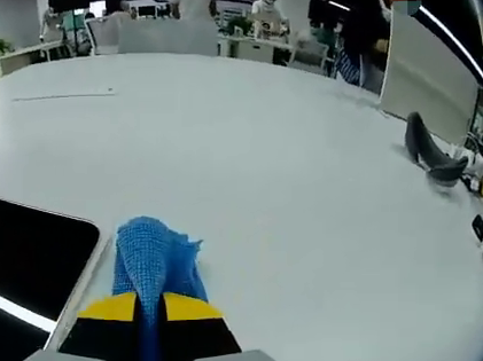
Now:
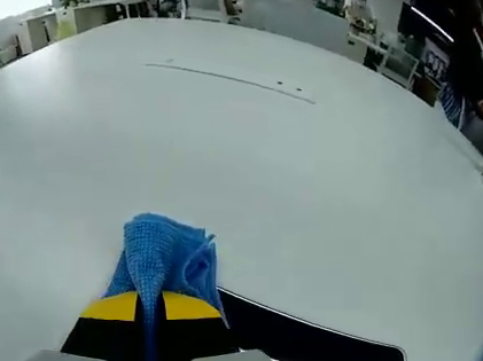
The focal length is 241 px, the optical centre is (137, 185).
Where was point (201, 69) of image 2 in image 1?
[44, 96]
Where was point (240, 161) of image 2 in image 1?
[22, 140]
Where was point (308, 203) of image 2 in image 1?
[50, 149]
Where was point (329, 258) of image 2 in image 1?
[47, 172]
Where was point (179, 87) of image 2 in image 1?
[20, 111]
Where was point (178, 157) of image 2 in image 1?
out of view
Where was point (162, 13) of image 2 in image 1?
[81, 53]
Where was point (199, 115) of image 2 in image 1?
[18, 124]
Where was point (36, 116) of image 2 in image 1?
out of view
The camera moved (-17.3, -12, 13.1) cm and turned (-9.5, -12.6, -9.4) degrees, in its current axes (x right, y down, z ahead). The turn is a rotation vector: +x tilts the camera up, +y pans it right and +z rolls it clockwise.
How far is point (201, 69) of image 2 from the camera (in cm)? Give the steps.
Same point in image 1: (44, 96)
Lens distortion: too large to triangulate
Depth ≈ 36.8 cm
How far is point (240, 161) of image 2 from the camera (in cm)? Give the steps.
Same point in image 1: (22, 140)
Lens distortion: too large to triangulate
Depth ≈ 20.3 cm
